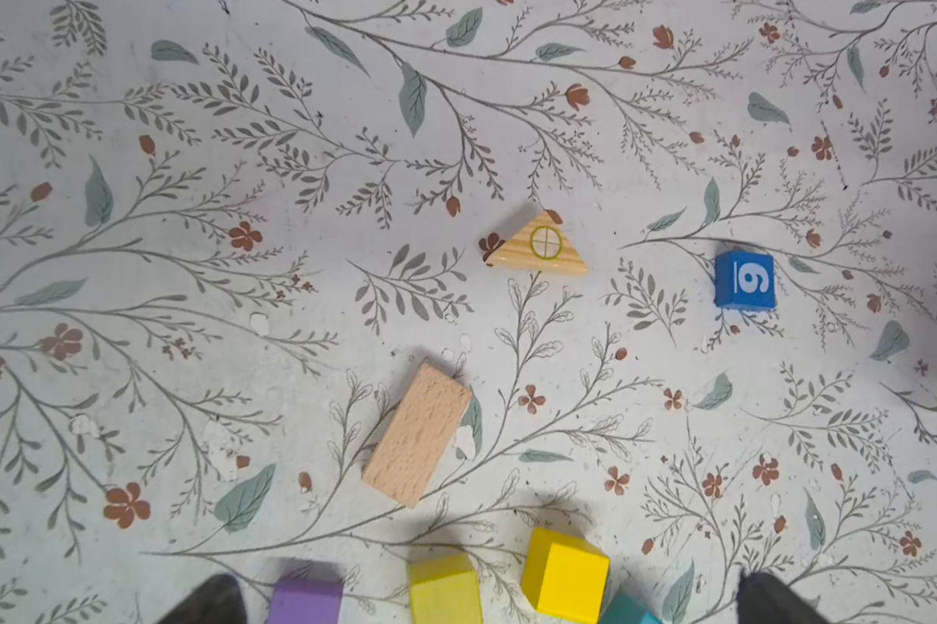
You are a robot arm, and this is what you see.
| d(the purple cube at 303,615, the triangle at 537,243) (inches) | 8 |
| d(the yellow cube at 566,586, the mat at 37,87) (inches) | 13 |
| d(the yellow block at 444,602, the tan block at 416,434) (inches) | 3 |
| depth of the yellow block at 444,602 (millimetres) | 232 |
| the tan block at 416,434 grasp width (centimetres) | 3 |
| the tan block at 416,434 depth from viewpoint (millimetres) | 255 |
